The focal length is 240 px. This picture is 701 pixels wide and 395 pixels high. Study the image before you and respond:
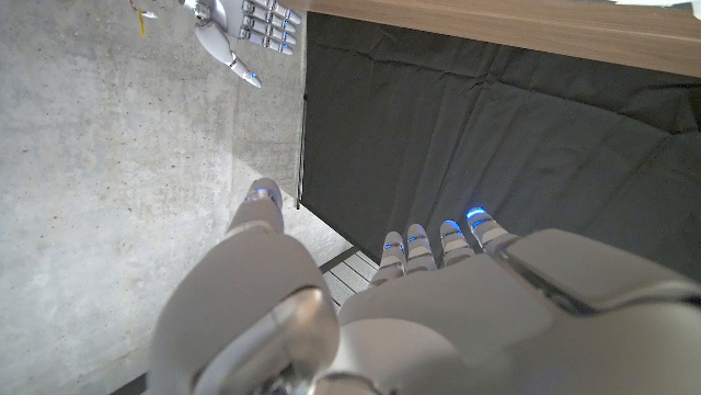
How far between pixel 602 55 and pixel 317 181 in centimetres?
104.2

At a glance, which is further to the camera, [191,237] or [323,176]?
[323,176]

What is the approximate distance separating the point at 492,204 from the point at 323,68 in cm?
81.7

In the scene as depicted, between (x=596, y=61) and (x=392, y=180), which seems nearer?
(x=596, y=61)

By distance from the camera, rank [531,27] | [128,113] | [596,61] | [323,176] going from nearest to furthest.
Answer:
[531,27], [596,61], [128,113], [323,176]

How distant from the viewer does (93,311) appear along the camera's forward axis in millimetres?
821

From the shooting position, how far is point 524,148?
688 mm

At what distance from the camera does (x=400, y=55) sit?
80.9 centimetres

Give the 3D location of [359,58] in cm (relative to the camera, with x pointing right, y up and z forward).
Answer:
(3.0, 51.7, 90.7)

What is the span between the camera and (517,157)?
70.3 cm

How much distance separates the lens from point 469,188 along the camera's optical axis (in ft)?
2.645

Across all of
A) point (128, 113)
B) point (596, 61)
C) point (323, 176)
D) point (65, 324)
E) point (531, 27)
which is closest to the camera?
point (531, 27)

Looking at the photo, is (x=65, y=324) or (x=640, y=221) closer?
(x=640, y=221)

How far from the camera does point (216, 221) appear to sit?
3.461 ft

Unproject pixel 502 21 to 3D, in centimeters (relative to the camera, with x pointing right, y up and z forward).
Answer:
(28.8, 33.1, 46.5)

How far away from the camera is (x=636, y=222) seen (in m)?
0.599

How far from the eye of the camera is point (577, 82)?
1.927ft

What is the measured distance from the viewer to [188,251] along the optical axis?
1.015m

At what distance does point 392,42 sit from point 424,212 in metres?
0.554

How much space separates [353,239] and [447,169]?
0.561 meters

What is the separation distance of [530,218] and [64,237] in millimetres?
1337

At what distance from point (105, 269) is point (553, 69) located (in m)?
1.409

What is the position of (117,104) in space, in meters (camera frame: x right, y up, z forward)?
(-0.618, 0.254, 0.642)
